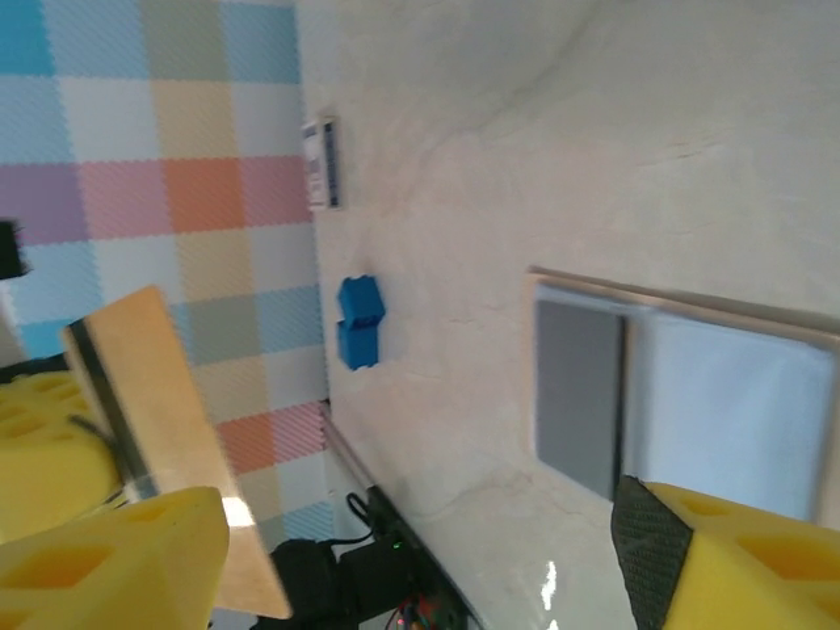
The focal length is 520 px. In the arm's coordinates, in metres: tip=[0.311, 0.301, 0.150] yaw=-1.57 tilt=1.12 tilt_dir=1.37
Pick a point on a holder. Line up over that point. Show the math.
Holder: at (715, 400)
Going straight down, the gripper lands at: (835, 375)
Error right in the picture ~ -0.031 m
Error up in the picture ~ -0.020 m
Picture right, in the arm's axes = (cos(yaw), sin(yaw)) = (cos(-1.57), sin(-1.57)) = (0.001, -1.000)
Picture up, in the arm's axes = (-sin(yaw), cos(yaw)) = (1.000, 0.001)
Move = error right * picture right + error up * picture up = -0.031 * (0.001, -1.000) + (-0.020) * (1.000, 0.001) = (-0.020, 0.031) m
Goal = tip + move = (0.311, 0.301) + (-0.020, 0.031) = (0.291, 0.332) m
Distance to move = sqrt((-0.020)**2 + 0.031**2) = 0.037 m
Lined up to begin with (within 0.02 m)? 0.037 >= 0.02, so no
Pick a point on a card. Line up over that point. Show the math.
Card: at (171, 446)
Going straight down, the gripper lands at: (835, 375)
Error right in the picture ~ -0.058 m
Error up in the picture ~ -0.006 m
Picture right, in the arm's axes = (cos(yaw), sin(yaw)) = (cos(-1.57), sin(-1.57)) = (0.001, -1.000)
Picture up, in the arm's axes = (-sin(yaw), cos(yaw)) = (1.000, 0.001)
Move = error right * picture right + error up * picture up = -0.058 * (0.001, -1.000) + (-0.006) * (1.000, 0.001) = (-0.006, 0.058) m
Goal = tip + move = (0.311, 0.301) + (-0.006, 0.058) = (0.305, 0.359) m
Distance to move = sqrt((-0.006)**2 + 0.058**2) = 0.058 m
Lined up to begin with (within 0.02 m)? 0.058 >= 0.02, so no
